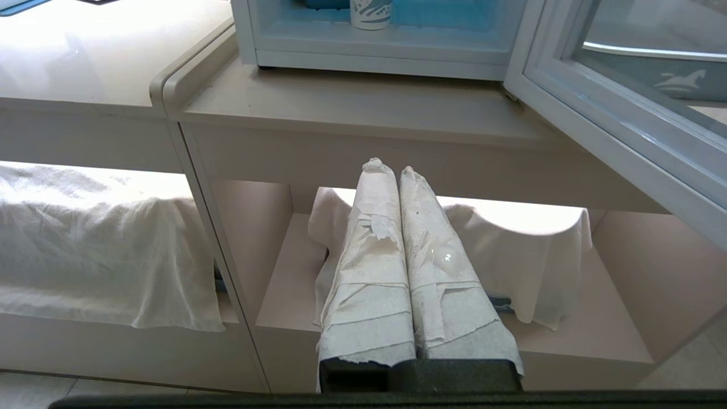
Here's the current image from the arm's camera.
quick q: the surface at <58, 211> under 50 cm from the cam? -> no
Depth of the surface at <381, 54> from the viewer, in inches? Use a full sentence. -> From the lens, the surface at <381, 54> is about 19.1 in away.
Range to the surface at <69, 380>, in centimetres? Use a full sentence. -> The z-distance from the camera to the surface at <69, 380> is 104.8 cm.
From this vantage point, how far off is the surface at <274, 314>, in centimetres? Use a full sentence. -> From the lens, the surface at <274, 314> is about 80.3 cm away.
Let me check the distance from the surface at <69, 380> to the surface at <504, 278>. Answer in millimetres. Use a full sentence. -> The surface at <69, 380> and the surface at <504, 278> are 1229 mm apart.
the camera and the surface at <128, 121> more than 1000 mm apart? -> no
